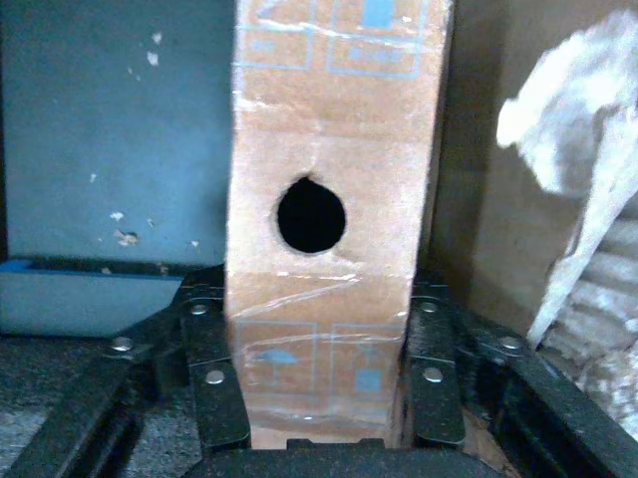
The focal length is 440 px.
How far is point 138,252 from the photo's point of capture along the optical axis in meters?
0.257

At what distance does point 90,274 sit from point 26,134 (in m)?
0.088

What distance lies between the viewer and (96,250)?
0.830ft

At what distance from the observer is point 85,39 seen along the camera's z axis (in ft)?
0.746

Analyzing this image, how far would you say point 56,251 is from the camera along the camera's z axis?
25.0 cm

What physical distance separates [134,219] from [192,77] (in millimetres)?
90

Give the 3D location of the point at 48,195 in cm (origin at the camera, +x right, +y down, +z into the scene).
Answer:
(-15.9, -2.6, 24.3)

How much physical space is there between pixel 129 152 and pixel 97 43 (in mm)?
60

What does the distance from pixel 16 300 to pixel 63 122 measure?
11.1cm

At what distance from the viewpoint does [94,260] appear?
10.00 inches

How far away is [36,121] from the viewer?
233mm

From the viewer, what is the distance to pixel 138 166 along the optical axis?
24.6 cm

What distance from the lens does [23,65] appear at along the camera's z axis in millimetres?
226

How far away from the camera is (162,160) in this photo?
247 mm

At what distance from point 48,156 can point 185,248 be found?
0.309 feet

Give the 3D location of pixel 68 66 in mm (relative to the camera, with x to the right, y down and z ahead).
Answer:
(-138, -96, 229)

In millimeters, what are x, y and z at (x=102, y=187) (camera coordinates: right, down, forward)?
(-127, -30, 246)

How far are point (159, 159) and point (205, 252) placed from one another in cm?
6.1
